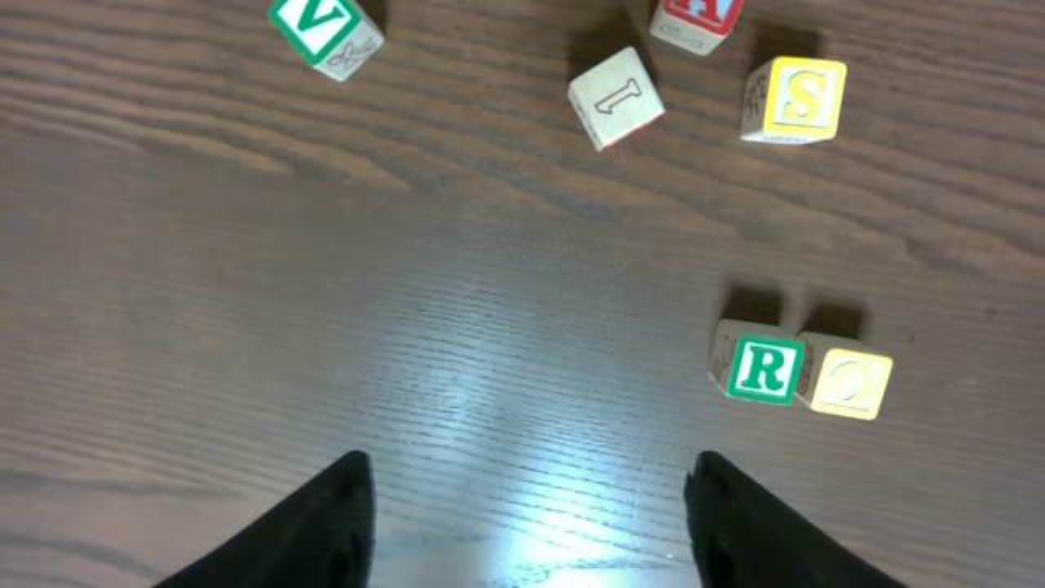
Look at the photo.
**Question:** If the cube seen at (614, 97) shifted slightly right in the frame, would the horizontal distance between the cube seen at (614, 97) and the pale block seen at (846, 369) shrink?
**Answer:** Yes

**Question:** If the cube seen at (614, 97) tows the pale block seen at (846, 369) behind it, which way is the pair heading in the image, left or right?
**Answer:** Left

